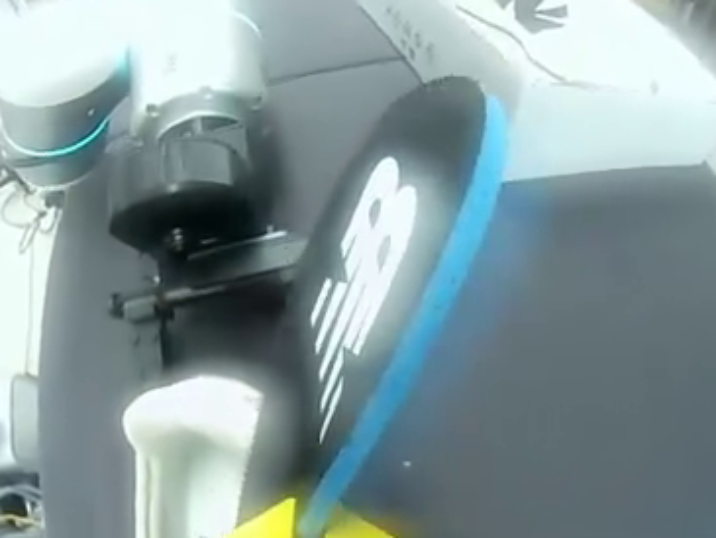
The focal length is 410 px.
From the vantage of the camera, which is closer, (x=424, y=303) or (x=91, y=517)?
(x=424, y=303)

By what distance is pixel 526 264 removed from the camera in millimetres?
276

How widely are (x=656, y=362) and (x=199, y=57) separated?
0.362 metres

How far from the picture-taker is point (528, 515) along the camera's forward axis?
0.196m

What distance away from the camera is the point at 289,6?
0.498 meters

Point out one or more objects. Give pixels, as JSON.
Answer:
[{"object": "thin insole", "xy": [377, 285]}]

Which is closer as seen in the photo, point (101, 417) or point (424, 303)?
point (424, 303)

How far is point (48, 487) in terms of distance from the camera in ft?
0.679

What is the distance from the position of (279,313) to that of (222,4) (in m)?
0.224

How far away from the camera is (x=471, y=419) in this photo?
8.92 inches

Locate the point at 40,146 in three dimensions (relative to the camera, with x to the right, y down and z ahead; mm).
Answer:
(-244, -113, 250)

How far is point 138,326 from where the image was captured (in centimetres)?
22.2

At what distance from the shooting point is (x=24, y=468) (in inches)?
25.05

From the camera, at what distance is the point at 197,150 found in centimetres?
16.8

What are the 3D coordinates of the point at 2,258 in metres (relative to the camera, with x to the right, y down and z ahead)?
(-1.529, -0.138, 1.327)

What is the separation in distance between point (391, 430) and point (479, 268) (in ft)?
0.408

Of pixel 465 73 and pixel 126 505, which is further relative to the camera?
pixel 465 73

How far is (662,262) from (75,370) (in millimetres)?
471
